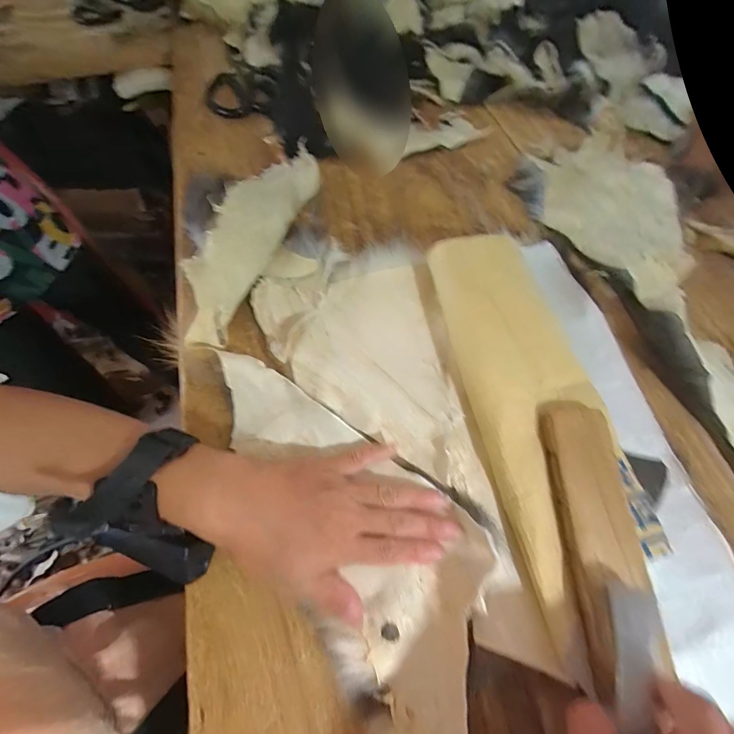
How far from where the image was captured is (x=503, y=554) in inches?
9.65

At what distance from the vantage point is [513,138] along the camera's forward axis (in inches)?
18.94

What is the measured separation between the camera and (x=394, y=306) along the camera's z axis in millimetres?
343

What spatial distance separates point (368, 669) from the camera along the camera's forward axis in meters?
0.22

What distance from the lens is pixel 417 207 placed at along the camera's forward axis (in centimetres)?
41.7

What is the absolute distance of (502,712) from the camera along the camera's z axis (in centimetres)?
22.0

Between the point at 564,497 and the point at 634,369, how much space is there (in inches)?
5.88

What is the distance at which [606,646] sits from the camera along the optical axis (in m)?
0.21

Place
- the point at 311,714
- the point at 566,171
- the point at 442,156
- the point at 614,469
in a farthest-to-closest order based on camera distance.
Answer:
the point at 442,156
the point at 566,171
the point at 614,469
the point at 311,714

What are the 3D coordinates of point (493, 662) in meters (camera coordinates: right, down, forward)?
(0.079, 0.185, 0.227)

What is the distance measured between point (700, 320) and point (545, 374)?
0.663 feet

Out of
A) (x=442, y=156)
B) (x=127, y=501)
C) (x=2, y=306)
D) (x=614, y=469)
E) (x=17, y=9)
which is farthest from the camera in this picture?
(x=17, y=9)

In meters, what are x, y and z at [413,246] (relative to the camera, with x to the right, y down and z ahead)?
(0.048, -0.123, 0.371)

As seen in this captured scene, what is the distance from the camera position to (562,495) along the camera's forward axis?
261mm

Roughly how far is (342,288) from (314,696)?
308mm

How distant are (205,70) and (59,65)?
27.0cm

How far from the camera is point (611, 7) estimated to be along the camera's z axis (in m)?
0.49

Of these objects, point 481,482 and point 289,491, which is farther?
point 481,482

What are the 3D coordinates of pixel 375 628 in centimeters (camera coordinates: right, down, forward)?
(0.5, 16.6, 23.1)

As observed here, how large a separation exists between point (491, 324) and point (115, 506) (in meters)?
0.30

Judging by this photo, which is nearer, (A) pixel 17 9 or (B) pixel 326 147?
(B) pixel 326 147

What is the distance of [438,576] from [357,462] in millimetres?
93

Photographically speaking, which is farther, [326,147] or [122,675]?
[326,147]
